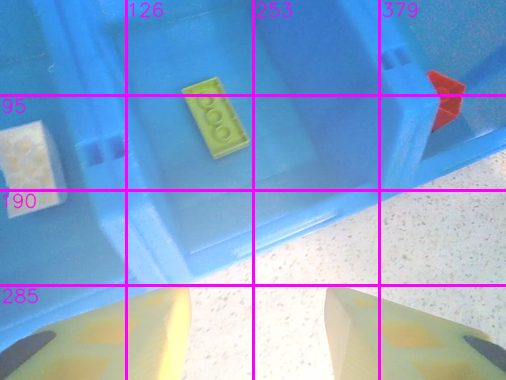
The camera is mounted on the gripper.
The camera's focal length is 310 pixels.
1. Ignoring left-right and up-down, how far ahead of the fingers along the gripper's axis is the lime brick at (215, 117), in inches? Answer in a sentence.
Along the tool axis, the lime brick at (215, 117) sits beyond the tool tip by 7 inches.
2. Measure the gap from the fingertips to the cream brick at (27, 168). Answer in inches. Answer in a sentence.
The Euclidean distance from the gripper fingertips to the cream brick at (27, 168) is 8 inches.
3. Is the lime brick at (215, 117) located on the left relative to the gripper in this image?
Yes
